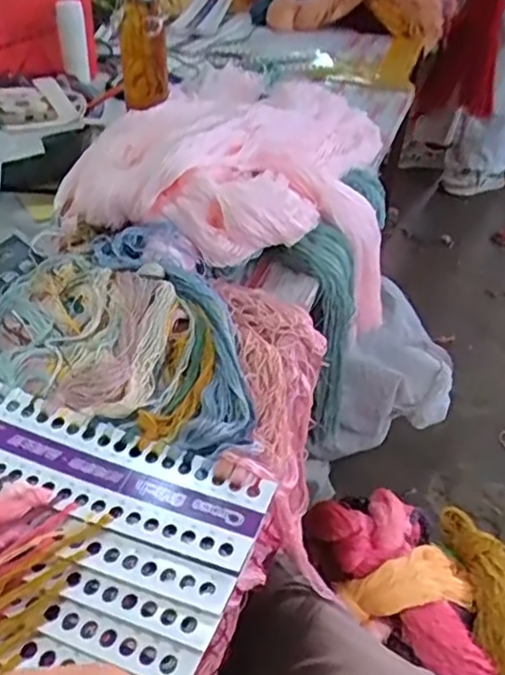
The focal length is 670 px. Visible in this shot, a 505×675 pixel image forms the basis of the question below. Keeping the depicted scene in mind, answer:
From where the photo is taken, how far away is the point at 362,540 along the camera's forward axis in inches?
36.14

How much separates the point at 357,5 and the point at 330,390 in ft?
3.073

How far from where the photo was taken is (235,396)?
542 mm

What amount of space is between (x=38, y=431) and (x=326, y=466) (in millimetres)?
847

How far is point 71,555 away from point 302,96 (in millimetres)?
784

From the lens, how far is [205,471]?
0.487 meters

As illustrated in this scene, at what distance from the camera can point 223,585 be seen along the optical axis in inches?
16.35

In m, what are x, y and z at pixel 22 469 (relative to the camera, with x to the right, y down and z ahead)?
(-0.166, 0.095, 0.474)

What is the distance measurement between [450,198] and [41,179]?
1.552m

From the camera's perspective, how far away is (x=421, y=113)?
2.086 m

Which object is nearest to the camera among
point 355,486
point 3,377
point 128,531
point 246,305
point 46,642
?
point 46,642

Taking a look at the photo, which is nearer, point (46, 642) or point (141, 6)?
point (46, 642)

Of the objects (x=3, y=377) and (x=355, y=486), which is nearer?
(x=3, y=377)

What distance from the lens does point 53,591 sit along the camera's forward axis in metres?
0.410

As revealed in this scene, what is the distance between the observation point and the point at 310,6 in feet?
4.718

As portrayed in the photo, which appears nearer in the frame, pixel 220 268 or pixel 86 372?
pixel 86 372

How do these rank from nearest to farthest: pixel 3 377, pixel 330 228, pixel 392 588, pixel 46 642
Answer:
pixel 46 642 < pixel 3 377 < pixel 330 228 < pixel 392 588

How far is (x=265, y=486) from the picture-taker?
19.21 inches

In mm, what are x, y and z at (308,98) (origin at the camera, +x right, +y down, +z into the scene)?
(83, -356, 998)

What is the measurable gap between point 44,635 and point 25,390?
197 mm

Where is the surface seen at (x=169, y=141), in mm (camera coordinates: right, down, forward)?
(-88, -206, 702)

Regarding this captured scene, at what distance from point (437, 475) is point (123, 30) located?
0.973m

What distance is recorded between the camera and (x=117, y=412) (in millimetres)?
515
